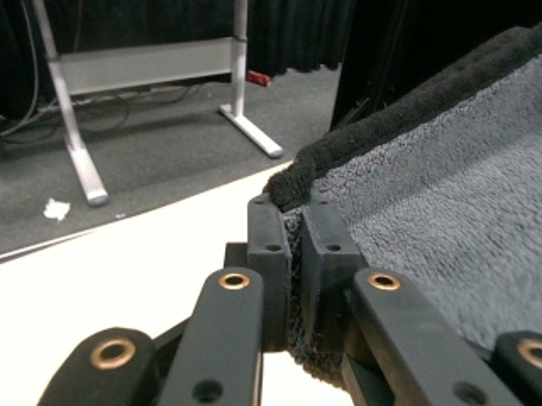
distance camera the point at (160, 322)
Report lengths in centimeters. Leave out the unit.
27
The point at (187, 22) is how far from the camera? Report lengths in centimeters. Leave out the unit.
179
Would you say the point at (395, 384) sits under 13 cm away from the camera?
Yep
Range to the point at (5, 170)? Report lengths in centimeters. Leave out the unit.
134
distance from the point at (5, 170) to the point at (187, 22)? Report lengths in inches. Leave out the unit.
42
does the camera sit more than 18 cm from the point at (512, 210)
Nope
